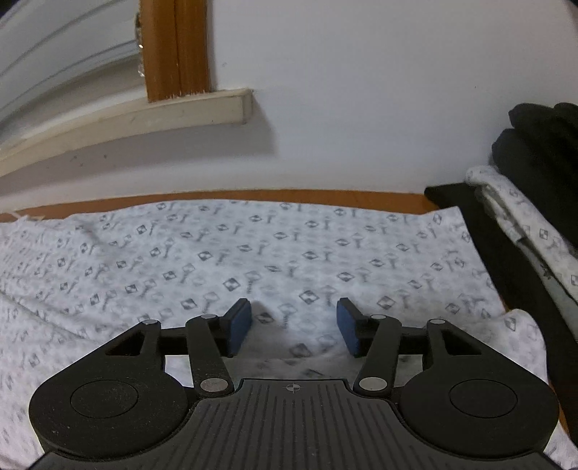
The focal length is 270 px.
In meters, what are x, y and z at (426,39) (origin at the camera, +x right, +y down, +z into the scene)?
(0.129, -0.201, 0.187)

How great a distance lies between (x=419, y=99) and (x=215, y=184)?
0.241 metres

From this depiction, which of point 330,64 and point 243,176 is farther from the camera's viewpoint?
point 243,176

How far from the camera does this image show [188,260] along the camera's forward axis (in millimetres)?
188

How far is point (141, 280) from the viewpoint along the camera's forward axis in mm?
173

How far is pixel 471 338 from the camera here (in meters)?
0.074

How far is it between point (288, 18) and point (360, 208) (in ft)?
0.657

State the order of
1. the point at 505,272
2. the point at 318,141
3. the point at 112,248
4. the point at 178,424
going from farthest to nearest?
the point at 318,141 → the point at 112,248 → the point at 505,272 → the point at 178,424

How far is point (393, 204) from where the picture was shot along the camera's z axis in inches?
10.66

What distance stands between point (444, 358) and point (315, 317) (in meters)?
0.094

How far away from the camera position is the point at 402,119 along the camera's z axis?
0.243 m

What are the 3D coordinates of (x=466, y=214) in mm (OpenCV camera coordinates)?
(174, -28, 236)

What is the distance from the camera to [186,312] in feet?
0.499

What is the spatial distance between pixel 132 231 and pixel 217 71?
0.561ft

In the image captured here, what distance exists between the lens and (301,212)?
243mm

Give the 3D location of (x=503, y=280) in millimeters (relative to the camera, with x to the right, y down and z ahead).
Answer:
(166, 30, 167)

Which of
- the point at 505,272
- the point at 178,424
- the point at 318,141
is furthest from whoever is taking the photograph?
the point at 318,141

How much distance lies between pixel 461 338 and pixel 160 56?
0.302m

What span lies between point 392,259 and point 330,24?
215 millimetres

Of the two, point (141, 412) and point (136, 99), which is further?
point (136, 99)

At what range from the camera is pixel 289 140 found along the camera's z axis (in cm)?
26.1

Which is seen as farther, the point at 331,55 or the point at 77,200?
the point at 77,200

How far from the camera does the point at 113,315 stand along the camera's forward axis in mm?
146
